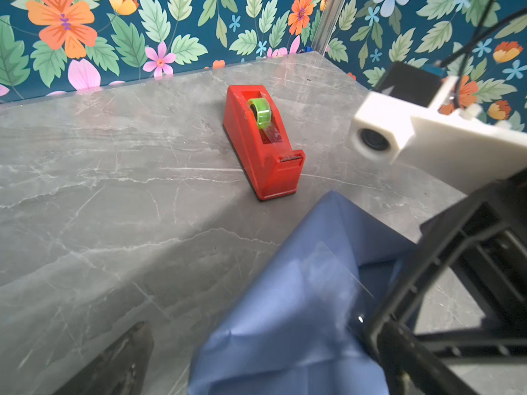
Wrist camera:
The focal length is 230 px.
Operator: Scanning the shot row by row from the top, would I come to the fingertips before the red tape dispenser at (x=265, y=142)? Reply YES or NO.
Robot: NO.
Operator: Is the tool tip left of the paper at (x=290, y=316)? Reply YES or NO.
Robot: YES.
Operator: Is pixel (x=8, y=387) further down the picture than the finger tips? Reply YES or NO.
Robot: YES.
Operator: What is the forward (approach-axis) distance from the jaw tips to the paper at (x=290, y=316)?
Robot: 1.7 cm.
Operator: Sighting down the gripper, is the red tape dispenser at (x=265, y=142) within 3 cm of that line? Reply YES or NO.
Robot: YES.
